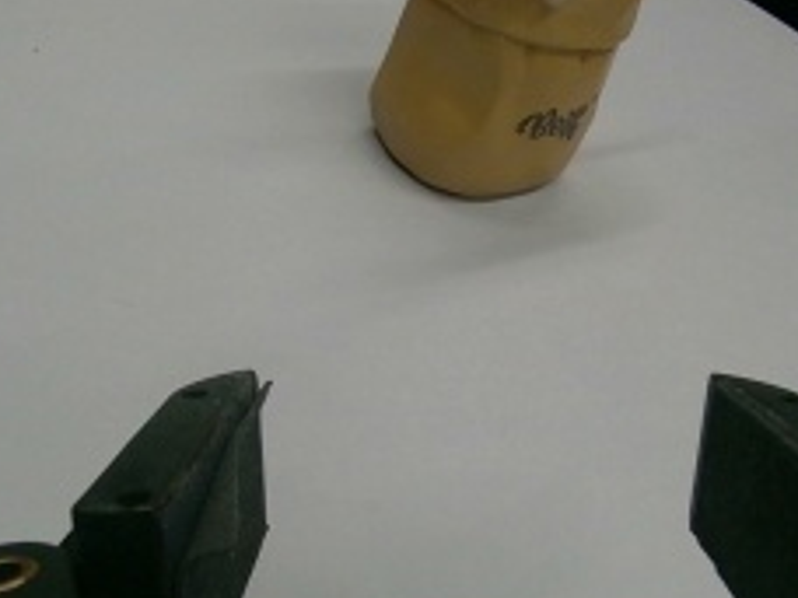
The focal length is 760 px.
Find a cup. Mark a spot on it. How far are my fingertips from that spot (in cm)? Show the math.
Where the fingertips would meet: pixel (471, 442), depth ≈ 11.4 cm
Cup: pixel (502, 85), depth ≈ 25.1 cm
Ahead = object depth - fingertip depth = 25.1 - 11.4 = 13.7 cm
Right of the fingertips ≈ 2.2 cm
Down from the fingertips ≈ -10.9 cm
Distance = √(ahead² + right² + down²) = √(13.7² + 2.2² + (-10.9)²) = 17.6 cm
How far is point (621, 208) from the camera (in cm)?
31.4
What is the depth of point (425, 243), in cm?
26.2
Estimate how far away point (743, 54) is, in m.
0.497
